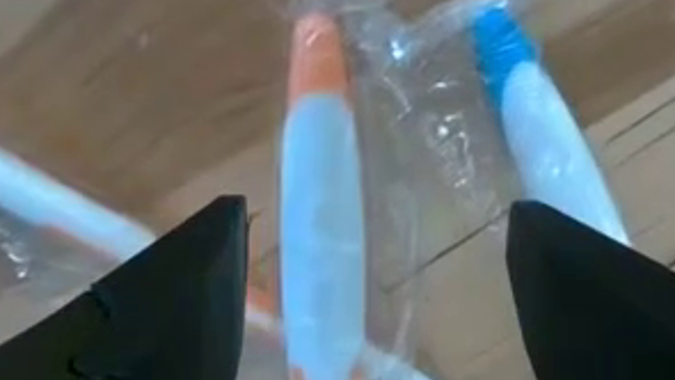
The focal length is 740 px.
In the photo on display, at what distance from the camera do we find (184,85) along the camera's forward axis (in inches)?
4.82

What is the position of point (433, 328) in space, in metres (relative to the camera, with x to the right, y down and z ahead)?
(0.019, 0.027, 0.149)

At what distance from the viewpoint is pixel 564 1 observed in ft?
0.41

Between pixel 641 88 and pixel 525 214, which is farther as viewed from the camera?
pixel 641 88

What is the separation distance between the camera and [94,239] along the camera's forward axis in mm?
126

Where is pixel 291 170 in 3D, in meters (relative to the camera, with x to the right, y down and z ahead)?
(-0.008, -0.004, 0.128)

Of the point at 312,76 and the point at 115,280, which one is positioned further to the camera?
the point at 312,76

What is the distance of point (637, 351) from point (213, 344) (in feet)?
0.14

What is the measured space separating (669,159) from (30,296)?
12.0 centimetres

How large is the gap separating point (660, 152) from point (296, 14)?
0.07 m

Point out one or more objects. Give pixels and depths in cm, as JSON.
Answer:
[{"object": "blue-tipped toothbrush", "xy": [531, 127], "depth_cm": 12.9}]

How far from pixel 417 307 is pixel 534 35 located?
0.183ft

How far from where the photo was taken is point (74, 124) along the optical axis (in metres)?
0.12

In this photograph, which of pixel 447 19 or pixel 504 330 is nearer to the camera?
pixel 447 19

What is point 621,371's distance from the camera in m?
0.07

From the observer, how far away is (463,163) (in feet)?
0.45

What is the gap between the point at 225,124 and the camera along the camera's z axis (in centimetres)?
12.6

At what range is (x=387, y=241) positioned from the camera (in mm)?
140
